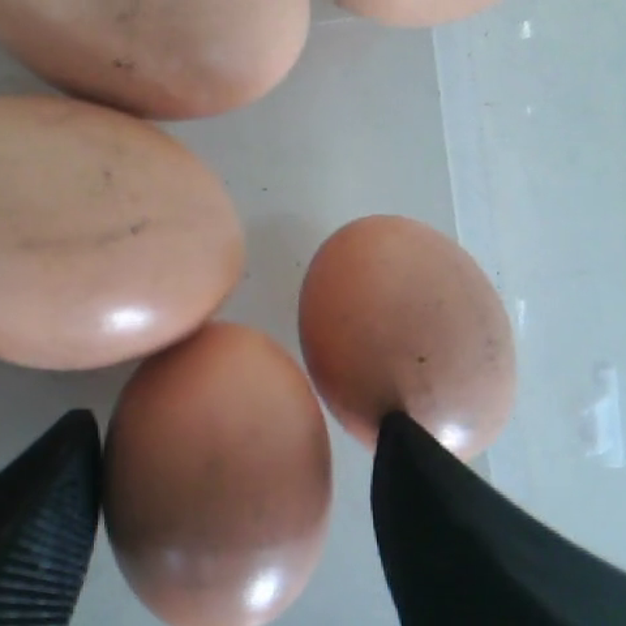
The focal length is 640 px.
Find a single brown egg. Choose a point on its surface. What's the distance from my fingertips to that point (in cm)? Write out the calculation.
Where the fingertips would meet: pixel (241, 455), depth ≈ 12.0 cm
Single brown egg: pixel (217, 471), depth ≈ 10.4 cm
Ahead = object depth - fingertip depth = 10.4 - 12.0 = -1.6 cm
Right of the fingertips ≈ -0.4 cm
Down from the fingertips ≈ -0.2 cm
Total distance = √(ahead² + right² + down²) = √((-1.6)² + (-0.4)² + (-0.2)²) = 1.7 cm
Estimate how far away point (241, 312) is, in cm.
15.2
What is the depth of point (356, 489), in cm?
17.2
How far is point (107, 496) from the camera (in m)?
0.111
